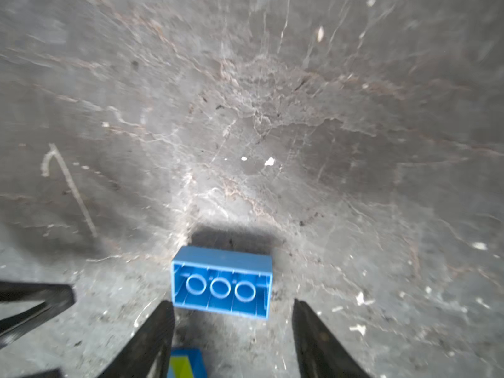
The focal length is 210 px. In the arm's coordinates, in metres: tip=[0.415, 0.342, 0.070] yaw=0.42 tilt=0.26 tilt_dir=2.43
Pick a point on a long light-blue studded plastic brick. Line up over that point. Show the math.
Long light-blue studded plastic brick: at (220, 281)
Where the gripper would land: (244, 261)
Gap right in the image ≈ -0.016 m
Gap up in the image ≈ -0.016 m
Image right, in the arm's axes = (cos(yaw), sin(yaw)) = (cos(0.42), sin(0.42)) = (0.913, 0.408)
Image up, in the arm's axes = (-sin(yaw), cos(yaw)) = (-0.408, 0.913)
Move = gap right × image right + gap up × image up = -0.016 × (0.913, 0.408) + (-0.016) × (-0.408, 0.913) = (-0.008, -0.021) m
Goal = tip + move = (0.415, 0.342) + (-0.008, -0.021) = (0.407, 0.321) m
Length of the move = √((-0.008)² + (-0.021)²) = 0.022 m
Already lined up (within 0.02 m)? 0.022 ≥ 0.02, so no
